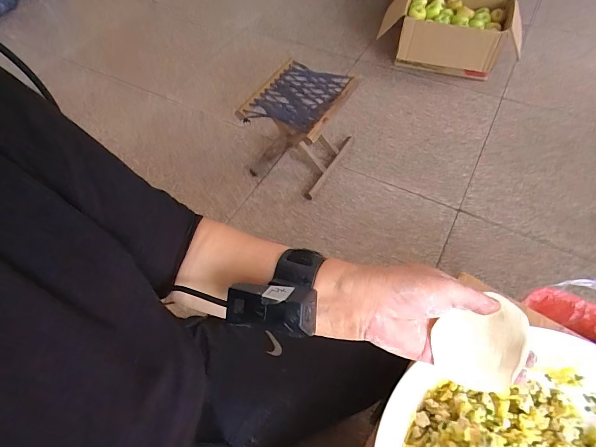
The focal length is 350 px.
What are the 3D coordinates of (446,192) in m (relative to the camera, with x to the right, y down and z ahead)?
(0.478, -0.100, 1.137)

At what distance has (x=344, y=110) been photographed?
1.376 meters

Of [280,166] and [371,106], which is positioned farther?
[371,106]

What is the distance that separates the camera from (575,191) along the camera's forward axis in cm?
111.8

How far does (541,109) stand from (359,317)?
4.830 feet

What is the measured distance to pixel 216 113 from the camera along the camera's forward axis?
144.3 cm

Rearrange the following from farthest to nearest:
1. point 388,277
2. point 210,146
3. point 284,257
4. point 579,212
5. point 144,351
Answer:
point 210,146
point 579,212
point 284,257
point 388,277
point 144,351

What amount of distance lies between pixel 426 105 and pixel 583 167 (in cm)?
56.7

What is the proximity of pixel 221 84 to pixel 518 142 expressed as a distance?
3.914 ft

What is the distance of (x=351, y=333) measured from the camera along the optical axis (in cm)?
28.4

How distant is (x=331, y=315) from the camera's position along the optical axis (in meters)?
0.280

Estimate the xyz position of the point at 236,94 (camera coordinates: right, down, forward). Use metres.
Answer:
(-0.247, -0.519, 1.431)

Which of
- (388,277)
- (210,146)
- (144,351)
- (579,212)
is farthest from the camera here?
(210,146)

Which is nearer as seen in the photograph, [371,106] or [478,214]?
[478,214]

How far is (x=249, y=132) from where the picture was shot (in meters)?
1.340

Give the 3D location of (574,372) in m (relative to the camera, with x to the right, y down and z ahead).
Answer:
(0.260, 0.140, 0.332)

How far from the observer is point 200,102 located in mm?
1533

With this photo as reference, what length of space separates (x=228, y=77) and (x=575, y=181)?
135.6cm

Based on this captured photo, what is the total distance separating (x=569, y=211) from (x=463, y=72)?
0.699 meters

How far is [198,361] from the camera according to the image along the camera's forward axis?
0.915ft

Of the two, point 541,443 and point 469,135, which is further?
point 469,135

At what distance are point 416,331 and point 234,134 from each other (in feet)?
4.012

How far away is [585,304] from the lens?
0.638 m
